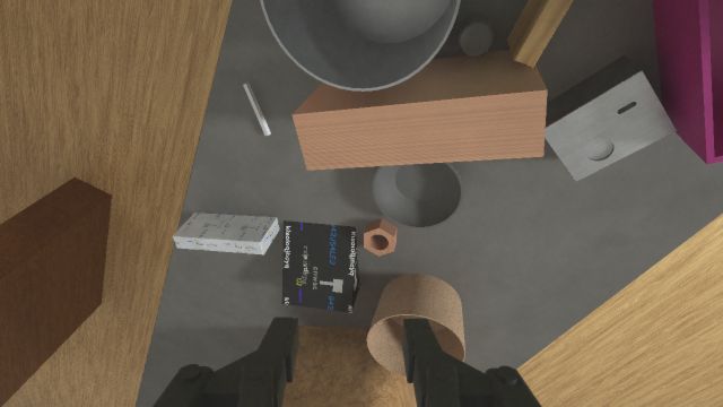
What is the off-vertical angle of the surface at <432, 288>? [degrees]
5 degrees
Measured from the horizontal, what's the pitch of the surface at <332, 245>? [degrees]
25 degrees
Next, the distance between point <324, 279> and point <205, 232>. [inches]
6.6 inches
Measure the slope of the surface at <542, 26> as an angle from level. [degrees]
1 degree
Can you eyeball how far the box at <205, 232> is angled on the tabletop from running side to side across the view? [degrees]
5 degrees
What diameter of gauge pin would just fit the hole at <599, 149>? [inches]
0.9 inches
